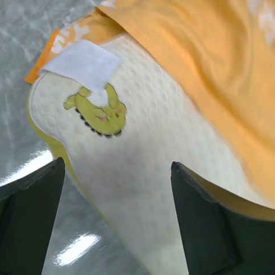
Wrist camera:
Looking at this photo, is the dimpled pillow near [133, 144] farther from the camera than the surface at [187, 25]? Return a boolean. false
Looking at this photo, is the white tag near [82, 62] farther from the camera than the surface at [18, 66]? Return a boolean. false
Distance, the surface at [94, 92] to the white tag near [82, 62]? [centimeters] 3.4
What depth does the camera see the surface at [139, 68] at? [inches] 9.5
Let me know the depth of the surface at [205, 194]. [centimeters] 9.1
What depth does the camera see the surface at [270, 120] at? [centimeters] 28.7
